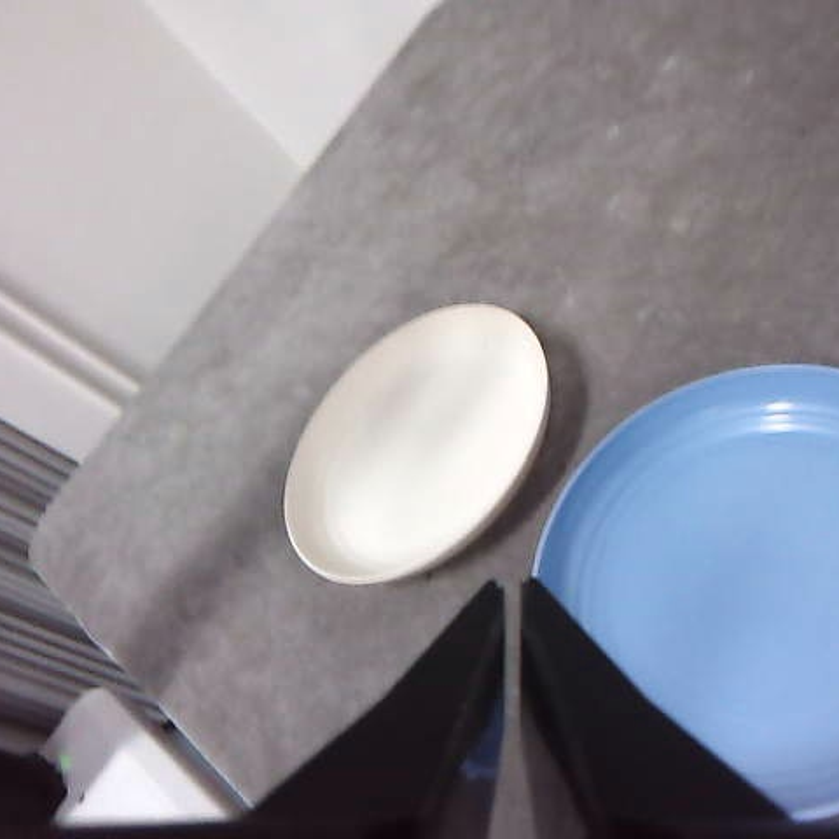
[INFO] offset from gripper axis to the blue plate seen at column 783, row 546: Right 11.8cm, then down 10.3cm.
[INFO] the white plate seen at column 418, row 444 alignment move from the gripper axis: Left 5.9cm, then down 12.9cm.
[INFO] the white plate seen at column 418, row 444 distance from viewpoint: 50.9cm.
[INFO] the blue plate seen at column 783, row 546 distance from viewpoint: 34.1cm.
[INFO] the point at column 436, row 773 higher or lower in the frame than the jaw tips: Lower.
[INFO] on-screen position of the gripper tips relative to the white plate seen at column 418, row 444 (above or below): Below.
